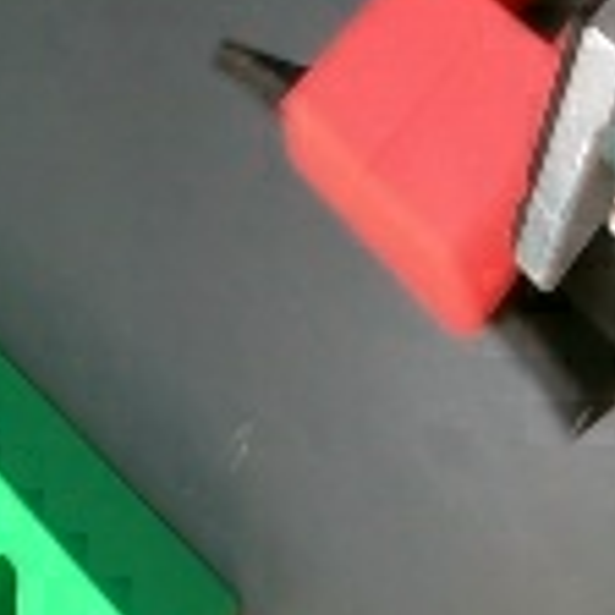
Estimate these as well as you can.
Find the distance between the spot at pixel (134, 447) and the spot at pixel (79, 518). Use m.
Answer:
approximately 0.036 m
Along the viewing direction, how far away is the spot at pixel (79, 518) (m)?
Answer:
approximately 0.322 m
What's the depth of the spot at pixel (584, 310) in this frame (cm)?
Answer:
approximately 25.3 cm
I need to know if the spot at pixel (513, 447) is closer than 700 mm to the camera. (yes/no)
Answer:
yes
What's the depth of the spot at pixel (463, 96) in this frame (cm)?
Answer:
approximately 20.5 cm
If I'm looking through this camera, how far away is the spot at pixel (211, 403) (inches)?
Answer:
approximately 13.0 in
